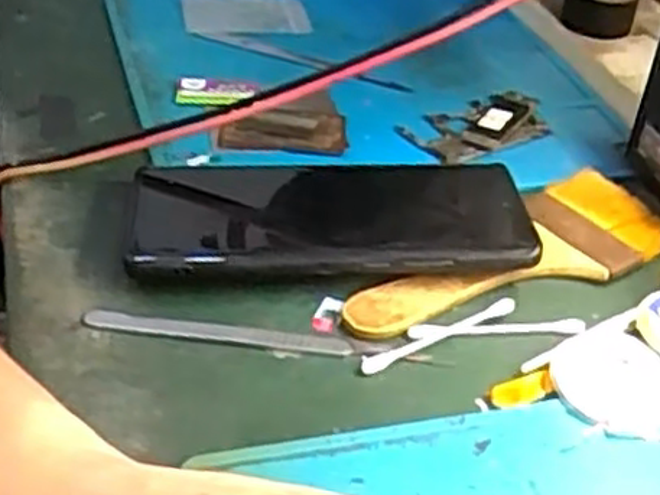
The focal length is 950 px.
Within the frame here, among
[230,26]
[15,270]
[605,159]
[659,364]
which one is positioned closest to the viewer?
[659,364]

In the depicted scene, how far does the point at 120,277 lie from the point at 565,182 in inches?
8.28

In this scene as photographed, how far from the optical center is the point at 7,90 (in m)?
0.487

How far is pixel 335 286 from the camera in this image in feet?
1.245

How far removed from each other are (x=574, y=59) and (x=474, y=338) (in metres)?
0.259

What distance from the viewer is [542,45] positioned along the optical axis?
22.86 inches

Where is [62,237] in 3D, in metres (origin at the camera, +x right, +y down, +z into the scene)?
(-0.108, -0.004, 0.396)

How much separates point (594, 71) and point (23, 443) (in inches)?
16.16

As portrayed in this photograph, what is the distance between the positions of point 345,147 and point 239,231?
8.4 centimetres

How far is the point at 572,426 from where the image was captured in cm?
32.5

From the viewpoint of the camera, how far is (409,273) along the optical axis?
379mm

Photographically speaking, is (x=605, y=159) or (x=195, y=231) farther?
(x=605, y=159)

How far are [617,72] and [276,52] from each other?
194 millimetres

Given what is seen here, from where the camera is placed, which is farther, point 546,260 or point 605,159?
point 605,159

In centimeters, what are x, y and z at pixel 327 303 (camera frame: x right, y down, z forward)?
(-0.1, 2.3, 37.5)

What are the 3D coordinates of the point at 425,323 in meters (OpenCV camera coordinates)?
(0.037, 0.030, 0.367)

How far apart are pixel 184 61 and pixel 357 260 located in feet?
0.686

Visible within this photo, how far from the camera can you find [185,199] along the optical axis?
1.405ft

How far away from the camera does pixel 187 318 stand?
1.191 feet

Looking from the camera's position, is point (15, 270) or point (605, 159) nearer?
point (15, 270)

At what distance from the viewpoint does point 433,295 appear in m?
0.378

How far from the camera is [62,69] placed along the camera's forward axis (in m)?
0.510

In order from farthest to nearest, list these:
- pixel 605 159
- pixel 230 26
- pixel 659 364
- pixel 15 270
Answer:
pixel 230 26, pixel 605 159, pixel 15 270, pixel 659 364
